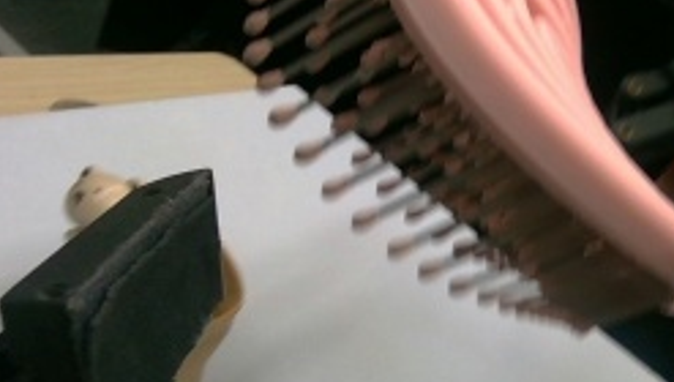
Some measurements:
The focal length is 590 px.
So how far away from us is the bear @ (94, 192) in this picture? 25.4 centimetres
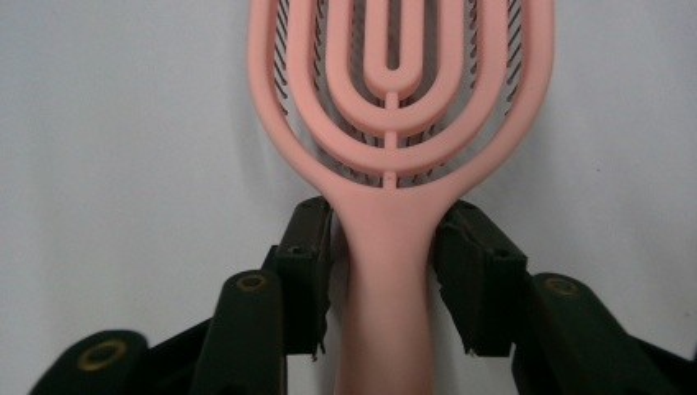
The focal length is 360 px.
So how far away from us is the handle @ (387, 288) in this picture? 7.6 centimetres
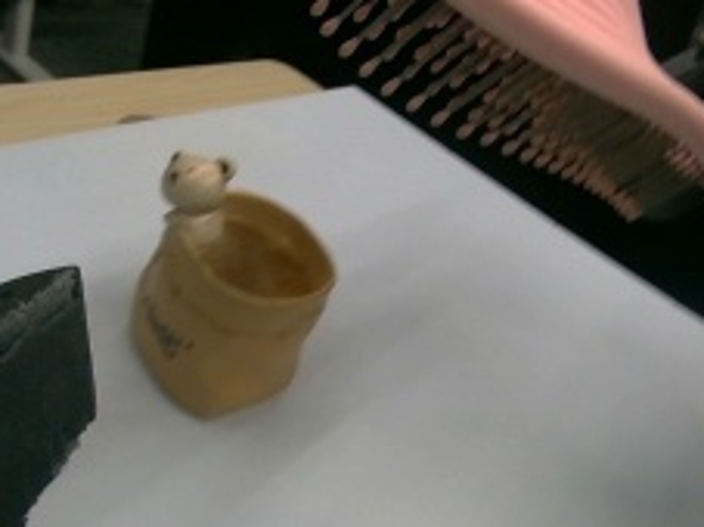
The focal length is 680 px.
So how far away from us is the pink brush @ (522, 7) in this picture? 11.0 centimetres
